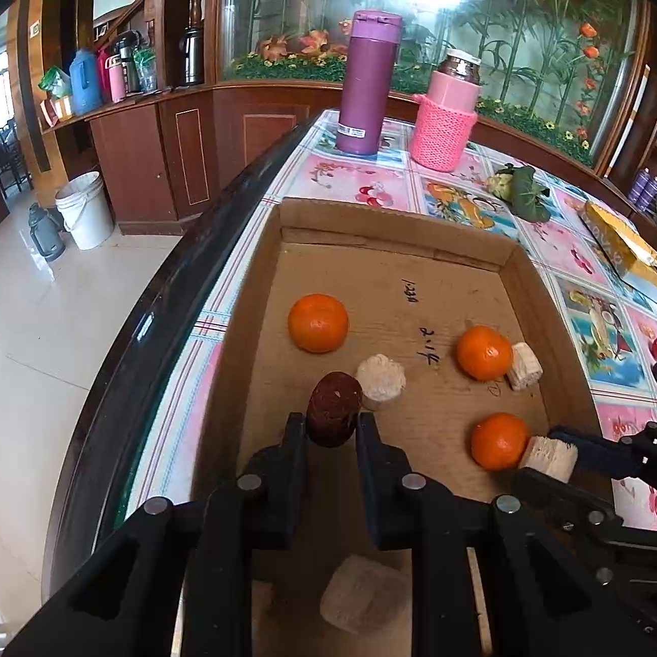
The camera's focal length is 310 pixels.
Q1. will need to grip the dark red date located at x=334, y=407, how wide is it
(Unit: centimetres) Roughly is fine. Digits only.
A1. 2

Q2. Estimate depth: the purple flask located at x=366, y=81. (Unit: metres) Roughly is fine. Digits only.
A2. 0.29

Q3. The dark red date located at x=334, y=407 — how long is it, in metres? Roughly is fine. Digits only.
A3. 0.03

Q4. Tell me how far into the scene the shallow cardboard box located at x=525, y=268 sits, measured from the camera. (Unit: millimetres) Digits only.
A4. 213

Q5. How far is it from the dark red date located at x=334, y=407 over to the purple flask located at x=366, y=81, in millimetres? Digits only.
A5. 395

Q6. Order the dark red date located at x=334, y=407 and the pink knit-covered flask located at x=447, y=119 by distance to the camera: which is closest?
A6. dark red date

